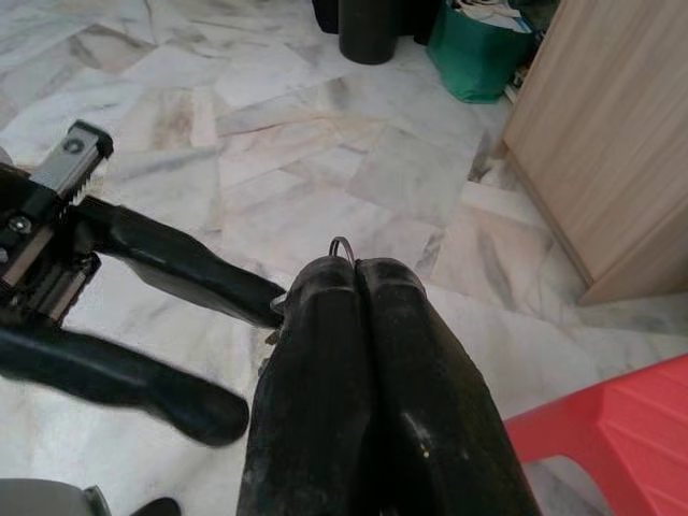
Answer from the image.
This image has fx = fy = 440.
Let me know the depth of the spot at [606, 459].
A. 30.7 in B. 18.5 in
B
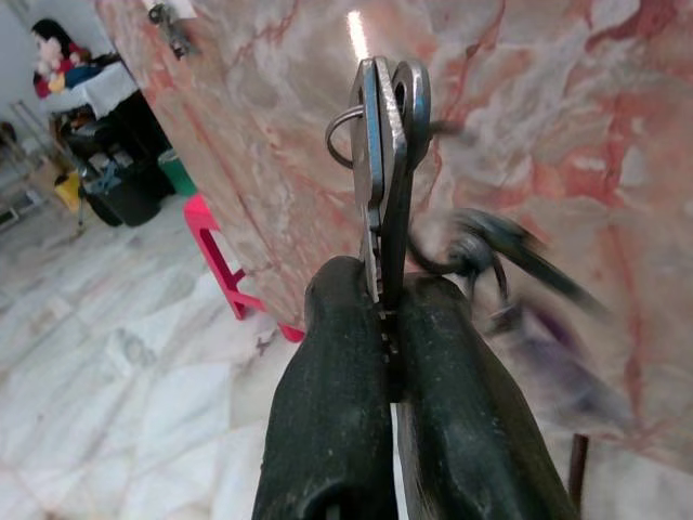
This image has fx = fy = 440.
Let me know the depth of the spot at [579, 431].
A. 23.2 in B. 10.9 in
A
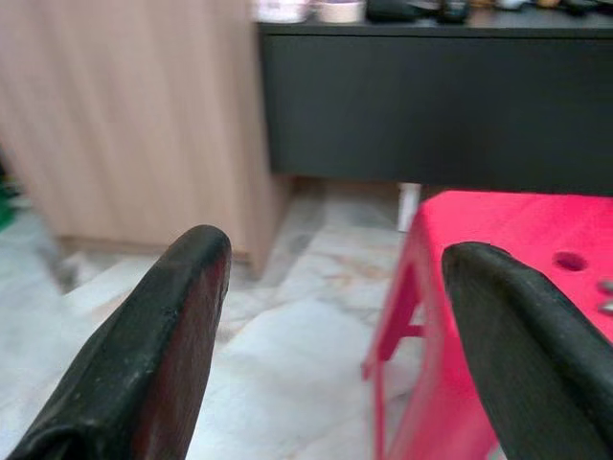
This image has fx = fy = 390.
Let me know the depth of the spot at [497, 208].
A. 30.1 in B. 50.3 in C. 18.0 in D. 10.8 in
C
